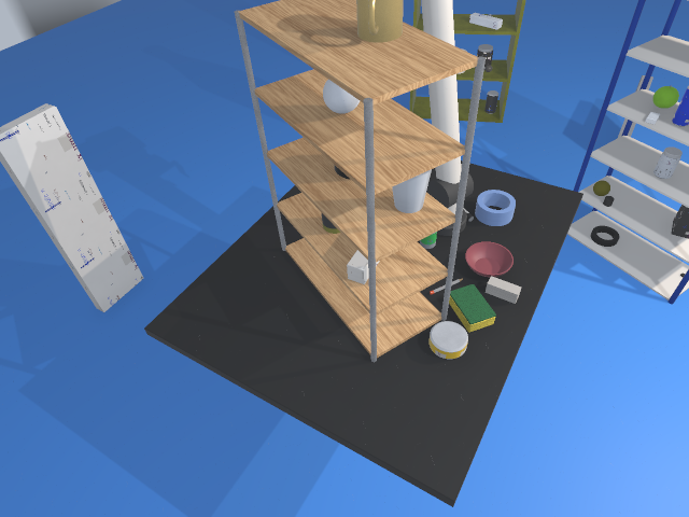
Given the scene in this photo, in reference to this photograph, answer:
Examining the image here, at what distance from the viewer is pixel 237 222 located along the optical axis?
8.060 feet

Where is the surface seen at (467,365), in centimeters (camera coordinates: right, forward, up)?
(27.2, 108.6, -23.6)

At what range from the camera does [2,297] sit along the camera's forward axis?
218.3cm

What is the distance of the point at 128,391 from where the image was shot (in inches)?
71.51

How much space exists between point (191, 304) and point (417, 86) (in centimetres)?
82.7

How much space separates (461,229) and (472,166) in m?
0.33

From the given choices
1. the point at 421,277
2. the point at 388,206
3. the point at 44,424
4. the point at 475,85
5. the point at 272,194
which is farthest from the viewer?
the point at 44,424

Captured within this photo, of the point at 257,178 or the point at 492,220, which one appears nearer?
the point at 492,220

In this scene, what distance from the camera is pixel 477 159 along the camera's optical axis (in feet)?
8.92

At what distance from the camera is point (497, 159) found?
8.881ft

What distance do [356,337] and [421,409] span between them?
22.5 centimetres

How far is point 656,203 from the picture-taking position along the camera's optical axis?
2.07 meters

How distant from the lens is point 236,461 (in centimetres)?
161.1

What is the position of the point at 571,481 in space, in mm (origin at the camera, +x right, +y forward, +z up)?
(694, 1510, -684)

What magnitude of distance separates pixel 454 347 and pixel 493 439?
71.2 centimetres

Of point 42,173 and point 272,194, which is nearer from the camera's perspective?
point 272,194

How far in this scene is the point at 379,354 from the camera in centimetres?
111.0
